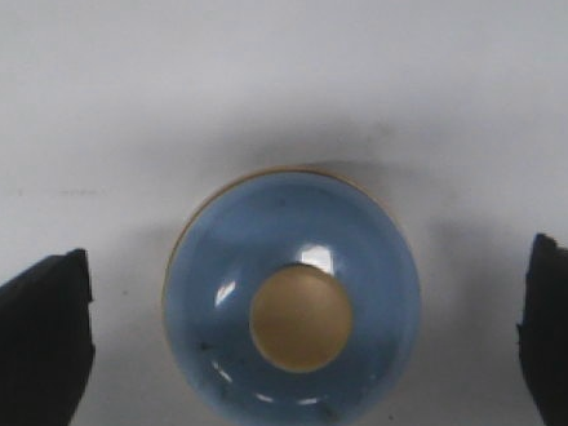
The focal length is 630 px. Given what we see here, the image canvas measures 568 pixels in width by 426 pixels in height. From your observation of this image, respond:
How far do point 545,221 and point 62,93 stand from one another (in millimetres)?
136

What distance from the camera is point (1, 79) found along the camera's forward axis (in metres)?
0.168

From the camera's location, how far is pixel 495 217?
17.4cm

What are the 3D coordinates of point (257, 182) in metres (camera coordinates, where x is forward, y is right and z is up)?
(0.143, -0.006, 0.007)

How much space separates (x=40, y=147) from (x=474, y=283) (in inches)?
4.76

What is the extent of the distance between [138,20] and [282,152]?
0.176ft

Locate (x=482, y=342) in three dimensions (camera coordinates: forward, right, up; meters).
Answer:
(0.173, 0.053, -0.034)

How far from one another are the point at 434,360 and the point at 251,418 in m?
0.059

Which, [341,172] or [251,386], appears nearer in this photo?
[251,386]

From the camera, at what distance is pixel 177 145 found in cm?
17.0

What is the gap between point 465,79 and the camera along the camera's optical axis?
0.175m

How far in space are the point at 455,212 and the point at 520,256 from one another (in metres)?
0.021

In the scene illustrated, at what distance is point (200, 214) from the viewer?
0.143m

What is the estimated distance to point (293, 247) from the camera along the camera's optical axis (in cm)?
13.4

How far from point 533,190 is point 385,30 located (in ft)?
0.200

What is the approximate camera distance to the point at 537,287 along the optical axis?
0.099m

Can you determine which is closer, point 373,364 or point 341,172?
point 373,364

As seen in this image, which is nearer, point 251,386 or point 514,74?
point 251,386

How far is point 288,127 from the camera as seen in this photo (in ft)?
0.564

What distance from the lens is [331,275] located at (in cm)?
13.1

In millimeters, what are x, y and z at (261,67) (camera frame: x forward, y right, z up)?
(172, -6, 40)
